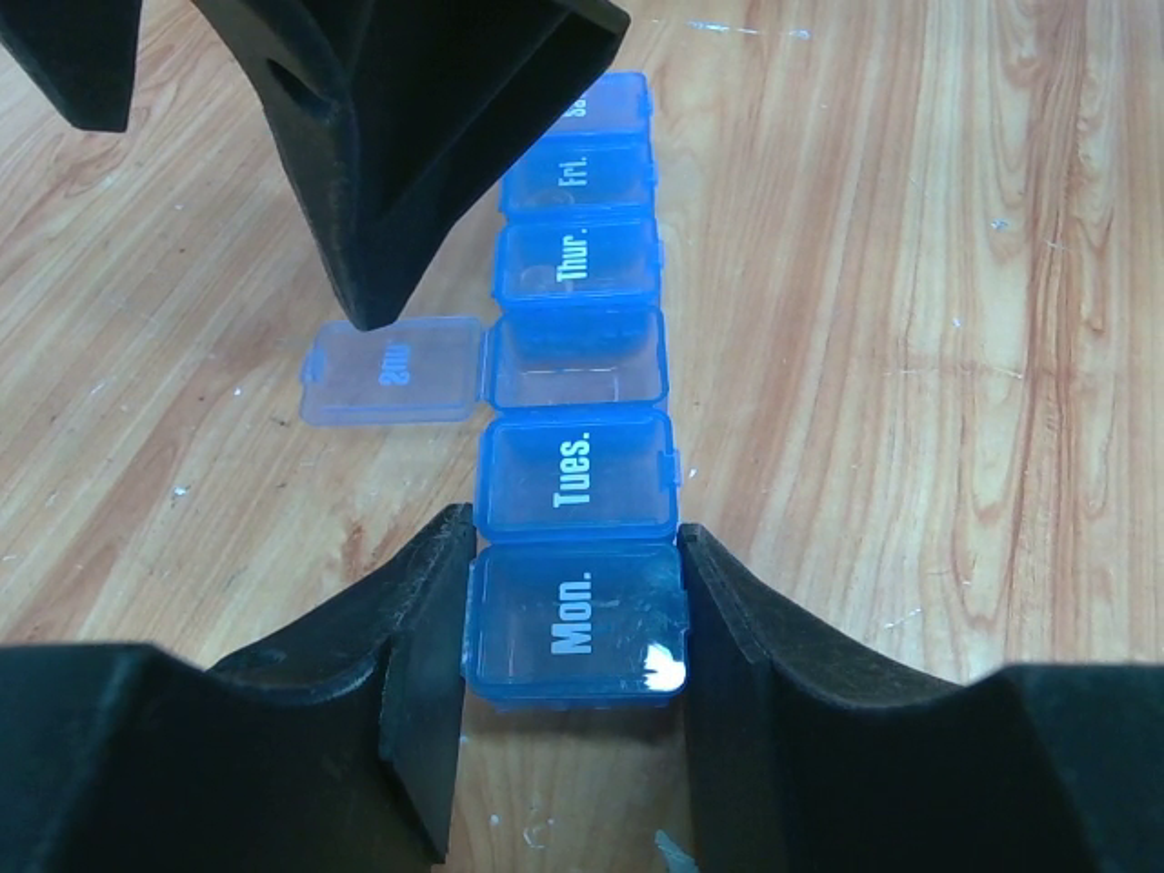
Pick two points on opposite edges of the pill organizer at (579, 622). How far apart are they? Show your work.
Real span: about 2.8 cm
Edges: (575, 544), (575, 704)
Span in pixels = 704 - 544 = 160 px
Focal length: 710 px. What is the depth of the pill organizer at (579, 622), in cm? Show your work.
Depth = focal length * real span / span in pixels = 710 * 2.8 / 160 = 12.4 cm
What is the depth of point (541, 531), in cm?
13.3
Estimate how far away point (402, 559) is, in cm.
11.1
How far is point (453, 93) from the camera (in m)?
0.114
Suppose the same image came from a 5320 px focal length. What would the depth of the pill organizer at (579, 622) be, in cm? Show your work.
Depth = focal length * real span / span in pixels = 5320 * 2.8 / 160 = 93.1 cm
